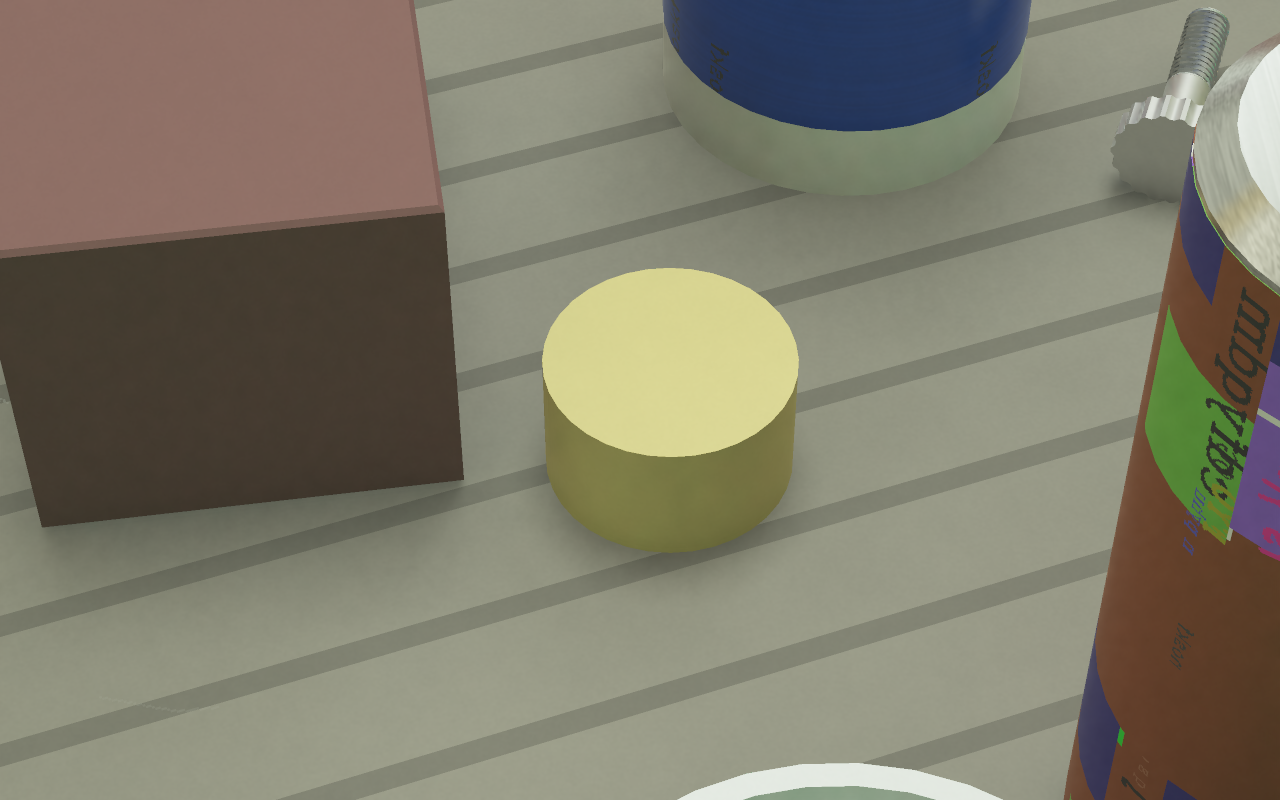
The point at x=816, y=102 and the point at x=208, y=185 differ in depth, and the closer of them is the point at x=208, y=185.
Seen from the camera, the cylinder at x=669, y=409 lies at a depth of 422mm.
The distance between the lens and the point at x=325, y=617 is 424mm.
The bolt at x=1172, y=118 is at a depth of 470mm.
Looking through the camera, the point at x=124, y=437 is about 422mm away.
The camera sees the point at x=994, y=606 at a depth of 425mm.
